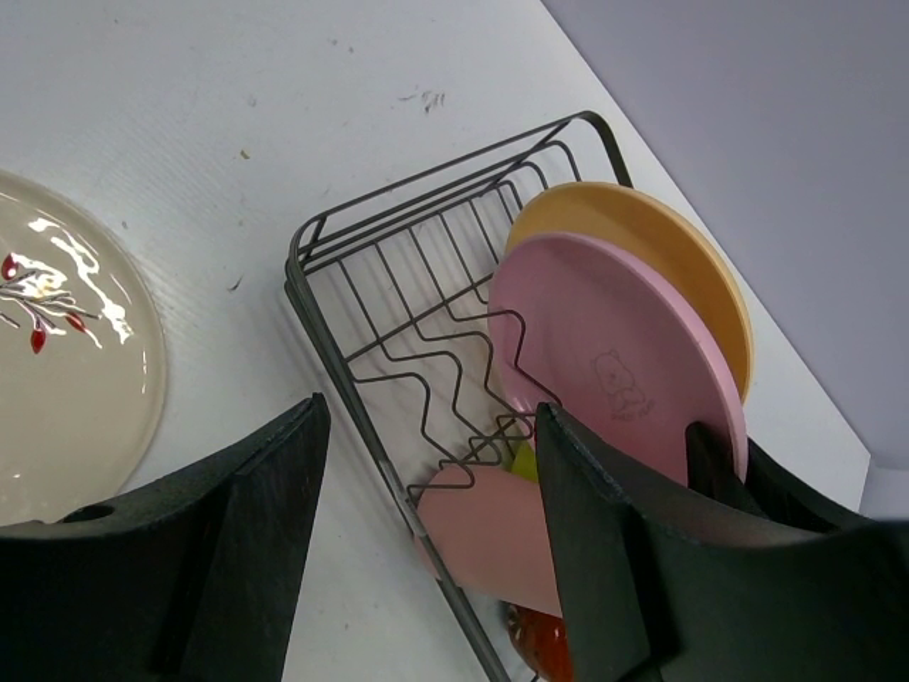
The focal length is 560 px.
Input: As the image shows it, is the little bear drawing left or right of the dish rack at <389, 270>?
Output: Right
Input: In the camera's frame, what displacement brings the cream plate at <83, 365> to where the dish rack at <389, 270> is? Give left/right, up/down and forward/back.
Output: 15.9 centimeters to the right, 6.6 centimeters up and 10.6 centimeters forward
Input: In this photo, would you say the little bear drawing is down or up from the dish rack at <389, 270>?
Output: Down
